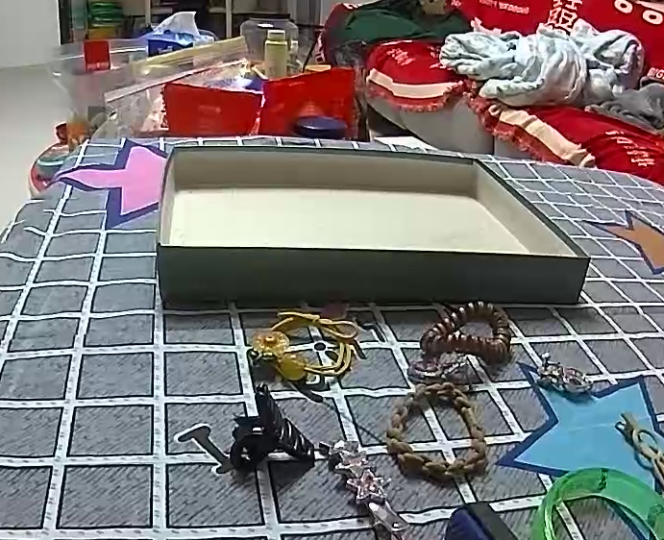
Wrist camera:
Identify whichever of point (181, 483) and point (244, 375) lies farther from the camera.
point (244, 375)
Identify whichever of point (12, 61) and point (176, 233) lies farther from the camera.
point (12, 61)
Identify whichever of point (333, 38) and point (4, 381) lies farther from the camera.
point (333, 38)
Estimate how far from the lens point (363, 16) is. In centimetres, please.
291.9
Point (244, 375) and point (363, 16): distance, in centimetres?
297.6
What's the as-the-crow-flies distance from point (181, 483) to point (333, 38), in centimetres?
304.6
